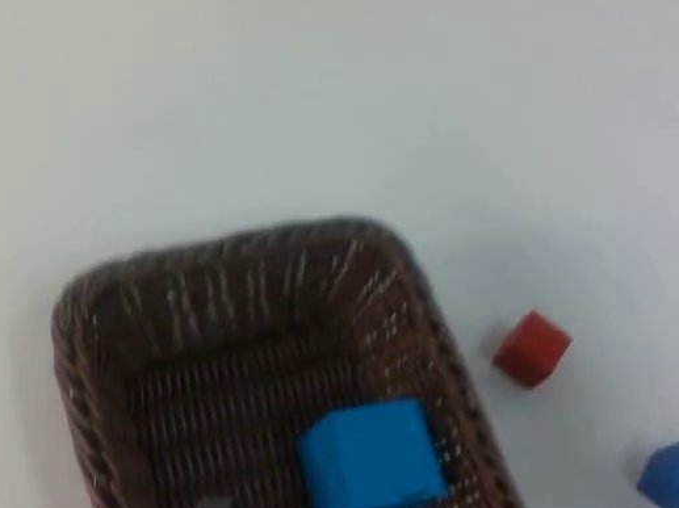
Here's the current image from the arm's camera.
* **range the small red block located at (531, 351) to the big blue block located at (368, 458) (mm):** 143
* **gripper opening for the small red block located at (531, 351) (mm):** 31
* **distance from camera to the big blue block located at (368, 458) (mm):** 385
